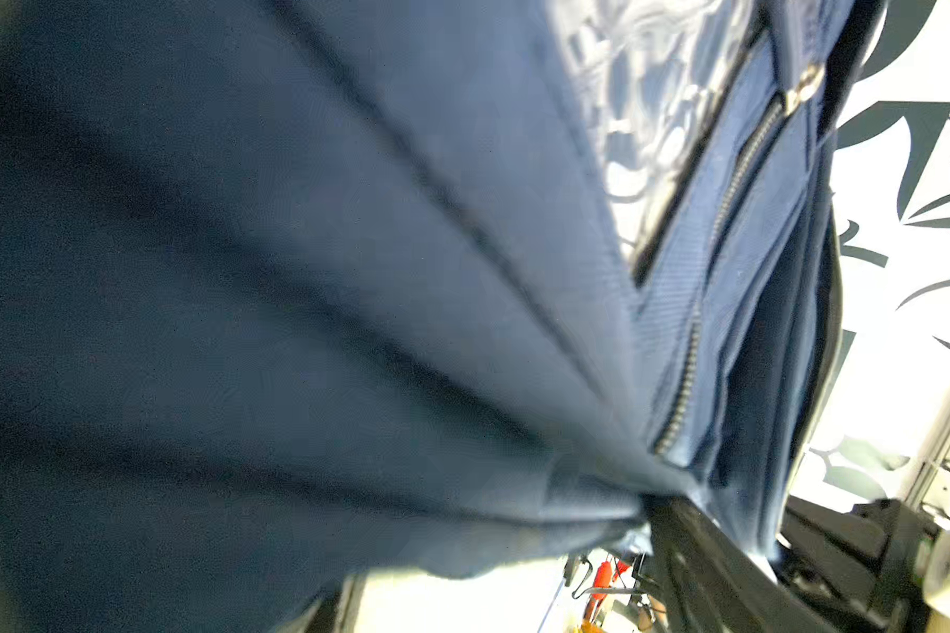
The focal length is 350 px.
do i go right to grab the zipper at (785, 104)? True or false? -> true
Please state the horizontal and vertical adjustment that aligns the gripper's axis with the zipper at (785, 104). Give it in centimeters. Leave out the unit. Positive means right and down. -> [10.1, -9.1]
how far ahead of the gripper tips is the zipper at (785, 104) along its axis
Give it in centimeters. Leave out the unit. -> 7.9
